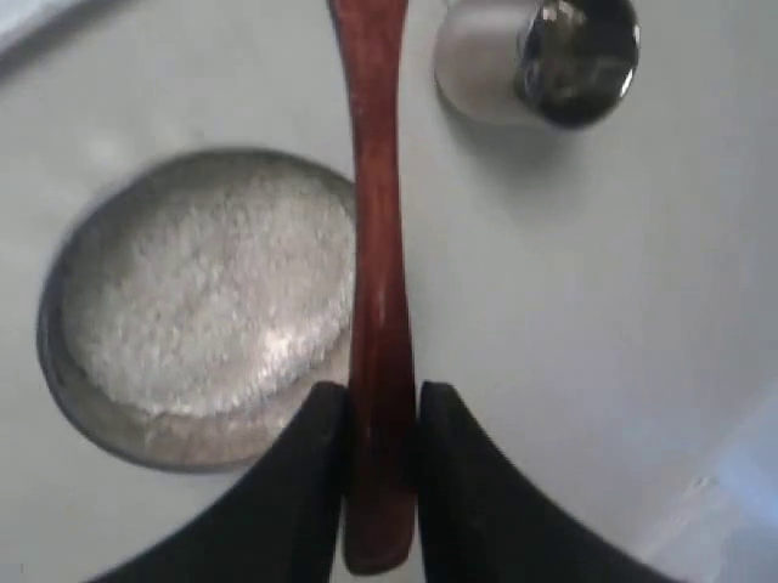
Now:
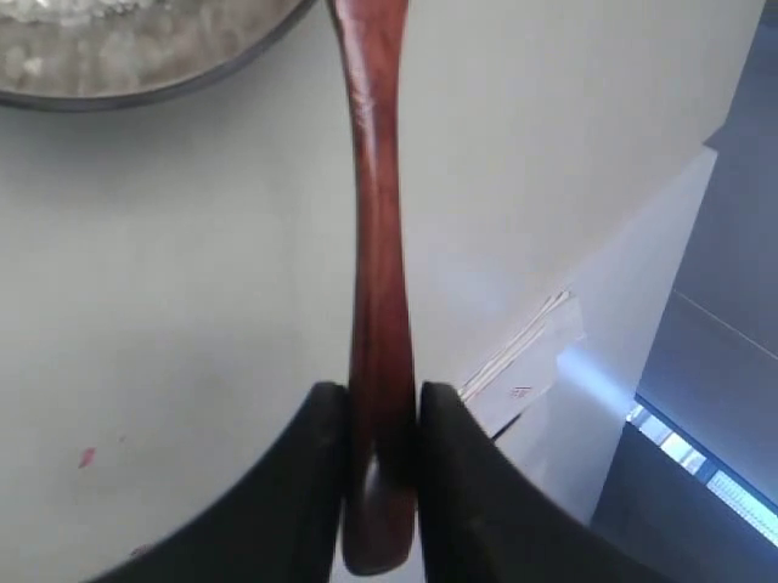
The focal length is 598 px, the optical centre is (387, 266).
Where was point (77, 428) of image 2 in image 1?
out of view
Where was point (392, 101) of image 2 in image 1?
moved
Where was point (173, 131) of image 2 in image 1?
hidden
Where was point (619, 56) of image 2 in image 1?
[682, 284]
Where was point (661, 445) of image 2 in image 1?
out of view
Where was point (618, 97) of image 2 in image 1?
[696, 312]
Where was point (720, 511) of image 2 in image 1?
out of view
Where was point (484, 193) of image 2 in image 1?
[577, 415]
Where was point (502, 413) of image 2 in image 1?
out of view
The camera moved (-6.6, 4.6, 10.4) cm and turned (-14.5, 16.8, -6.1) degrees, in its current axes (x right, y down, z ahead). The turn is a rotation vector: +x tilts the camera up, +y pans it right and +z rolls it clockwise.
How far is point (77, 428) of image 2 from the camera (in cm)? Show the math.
Match in image 1: out of view, so can't triangulate
Depth ≈ 27.2 cm
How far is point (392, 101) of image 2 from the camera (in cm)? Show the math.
Match in image 1: it moved, so can't triangulate
Depth ≈ 10.0 cm
